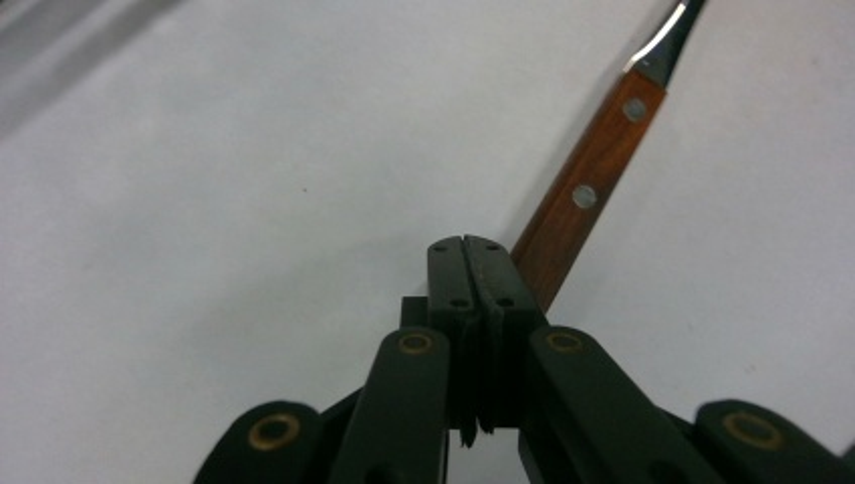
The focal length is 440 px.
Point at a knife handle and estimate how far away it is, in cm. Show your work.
Location: (551, 243)
Endpoints: (559, 173), (605, 198)
Apparent span = √((605 - 559)² + (198 - 173)²) = 52 px
Physical span ≈ 1.4 cm
Depth = focal length × physical span / apparent span = 440 × 1.4 / 52 = 11.8 cm
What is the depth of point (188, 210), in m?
0.12
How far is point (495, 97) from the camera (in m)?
0.12
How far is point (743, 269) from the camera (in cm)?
12.3
